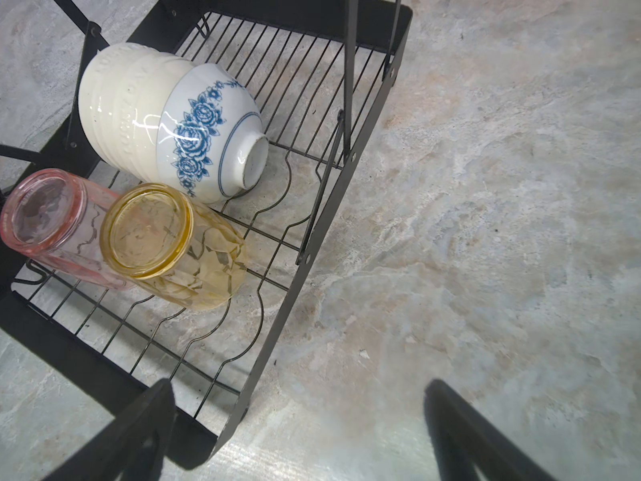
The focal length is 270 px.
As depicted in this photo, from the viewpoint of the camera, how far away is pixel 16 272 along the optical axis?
0.855ft

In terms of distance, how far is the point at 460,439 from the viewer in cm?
7.8

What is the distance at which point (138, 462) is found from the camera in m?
0.07

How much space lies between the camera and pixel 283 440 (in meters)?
0.23

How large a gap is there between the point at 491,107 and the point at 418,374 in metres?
0.27

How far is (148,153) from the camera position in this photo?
199 millimetres

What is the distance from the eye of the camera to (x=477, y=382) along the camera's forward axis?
0.23 metres

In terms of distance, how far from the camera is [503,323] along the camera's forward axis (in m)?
0.25

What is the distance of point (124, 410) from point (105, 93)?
22.8cm

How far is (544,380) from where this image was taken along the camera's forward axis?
232 mm

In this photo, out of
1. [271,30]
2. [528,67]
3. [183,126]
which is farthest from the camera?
[271,30]

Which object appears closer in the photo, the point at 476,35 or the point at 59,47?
the point at 476,35

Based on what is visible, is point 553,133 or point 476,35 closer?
point 553,133

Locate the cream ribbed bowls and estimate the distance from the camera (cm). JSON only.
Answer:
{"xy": [124, 104], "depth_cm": 19.5}

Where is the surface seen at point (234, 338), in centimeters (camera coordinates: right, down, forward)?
(-8.4, 8.8, 25.3)

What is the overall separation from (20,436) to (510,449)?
0.40m

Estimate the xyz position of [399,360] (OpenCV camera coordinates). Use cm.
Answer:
(6.7, 9.9, 24.1)

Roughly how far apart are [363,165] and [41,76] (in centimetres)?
51.0
